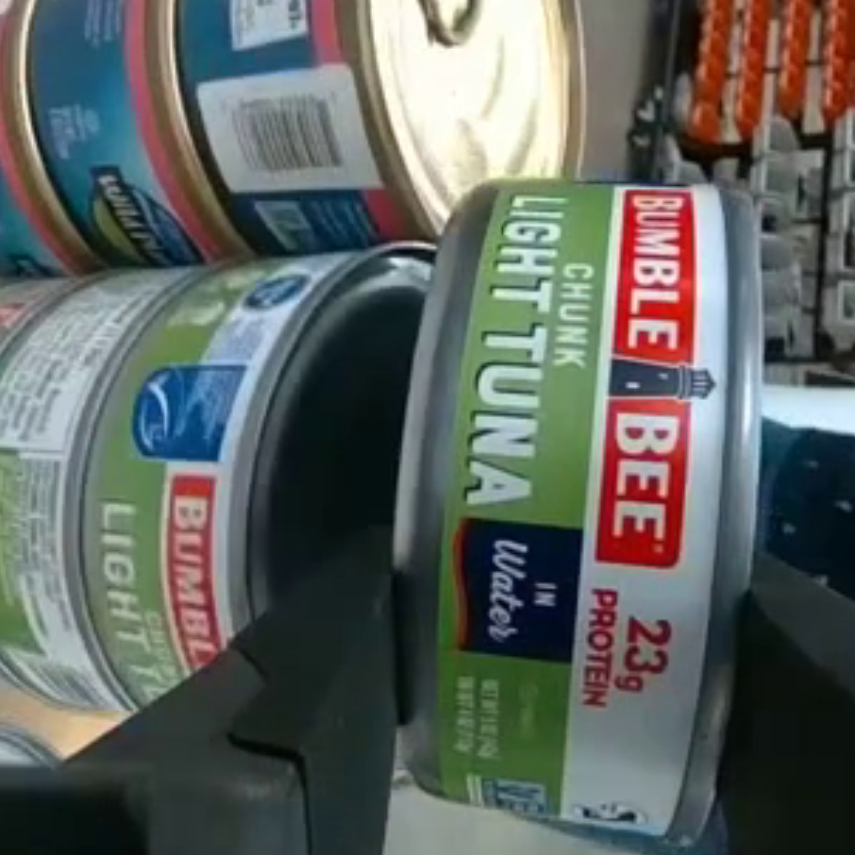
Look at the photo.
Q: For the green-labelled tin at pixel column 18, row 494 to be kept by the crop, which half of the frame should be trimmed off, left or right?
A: right
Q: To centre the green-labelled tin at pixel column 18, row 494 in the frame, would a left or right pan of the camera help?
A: left
